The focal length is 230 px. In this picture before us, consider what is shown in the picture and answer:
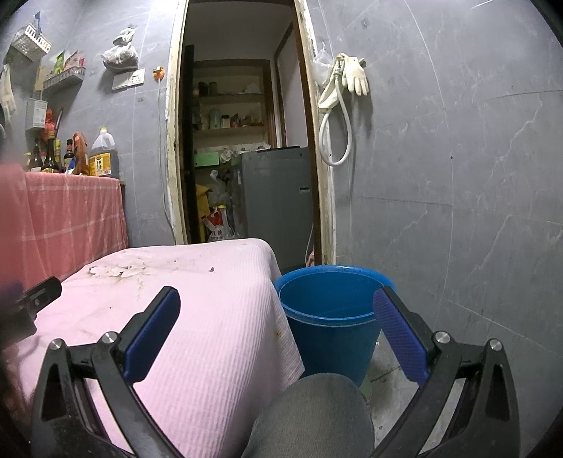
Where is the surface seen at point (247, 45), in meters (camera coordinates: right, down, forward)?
(-0.336, -1.892, 1.747)

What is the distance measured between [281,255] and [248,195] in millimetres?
441

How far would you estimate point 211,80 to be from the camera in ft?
6.43

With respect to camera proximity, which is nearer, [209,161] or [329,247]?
[329,247]

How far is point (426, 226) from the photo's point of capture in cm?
64.6

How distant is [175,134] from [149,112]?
0.17m

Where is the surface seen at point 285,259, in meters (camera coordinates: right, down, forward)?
(0.029, 0.197, 1.476)

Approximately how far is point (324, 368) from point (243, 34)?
2447 millimetres

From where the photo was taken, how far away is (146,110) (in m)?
0.78

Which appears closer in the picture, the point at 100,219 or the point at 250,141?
the point at 100,219

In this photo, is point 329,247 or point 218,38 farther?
point 218,38

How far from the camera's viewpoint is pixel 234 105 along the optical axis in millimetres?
2094

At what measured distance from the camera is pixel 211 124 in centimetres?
203.5

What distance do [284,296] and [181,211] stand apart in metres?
0.65

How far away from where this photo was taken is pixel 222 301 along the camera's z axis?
0.27 m

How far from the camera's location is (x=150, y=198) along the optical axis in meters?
0.85

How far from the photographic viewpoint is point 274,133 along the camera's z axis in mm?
2117
